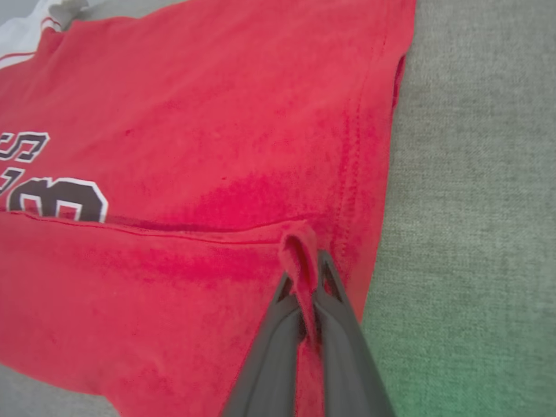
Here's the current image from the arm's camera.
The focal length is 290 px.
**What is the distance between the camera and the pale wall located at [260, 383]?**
I can't answer that: there isn't a pale wall in the photo.

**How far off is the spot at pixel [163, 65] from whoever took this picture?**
approx. 17.0 cm

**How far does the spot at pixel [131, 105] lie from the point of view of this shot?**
approx. 17.1 cm

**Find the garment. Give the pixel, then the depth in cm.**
[168, 99], 15.9 cm

